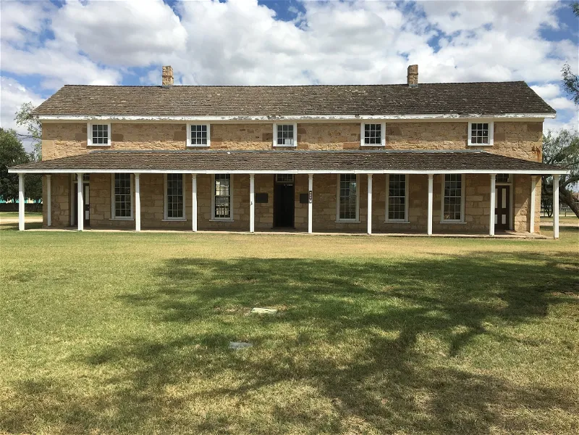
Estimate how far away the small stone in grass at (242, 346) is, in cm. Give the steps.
Opposite edges: (228, 345), (252, 345)
True size: about 26.0 cm
Size in pixels = 252 - 228 = 24 px
Focal length: about 450 px
Distance = focal length * true size / size in pixels = 450 * 26.0 / 24 = 487.5 cm
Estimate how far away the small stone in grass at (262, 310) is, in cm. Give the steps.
Opposite edges: (250, 310), (277, 311)
True size: about 37.4 cm
Size in pixels = sqrt((277 - 250)^2 + (311 - 310)^2) = 27 px
Distance = focal length * true size / size in pixels = 450 * 37.4 / 27 = 623.3 cm
